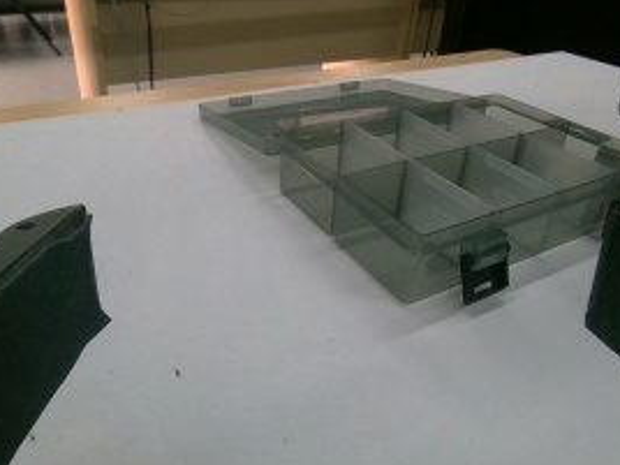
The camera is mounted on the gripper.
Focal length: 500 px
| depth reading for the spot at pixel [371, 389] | 20.5 centimetres. |
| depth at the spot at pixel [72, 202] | 30.3 centimetres. |
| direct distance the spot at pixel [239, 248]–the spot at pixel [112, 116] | 22.1 centimetres. |
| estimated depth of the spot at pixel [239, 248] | 27.6 centimetres. |
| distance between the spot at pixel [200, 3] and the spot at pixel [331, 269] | 150.5 centimetres. |
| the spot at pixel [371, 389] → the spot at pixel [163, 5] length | 156.5 centimetres. |
